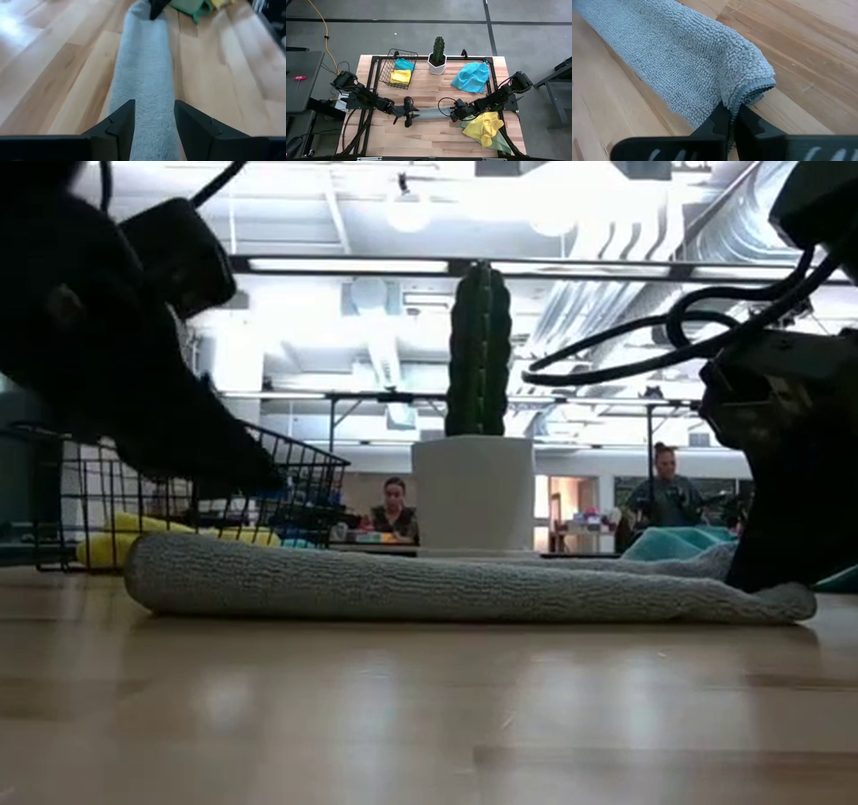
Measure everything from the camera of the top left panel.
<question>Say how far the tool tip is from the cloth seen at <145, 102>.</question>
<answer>65 millimetres</answer>
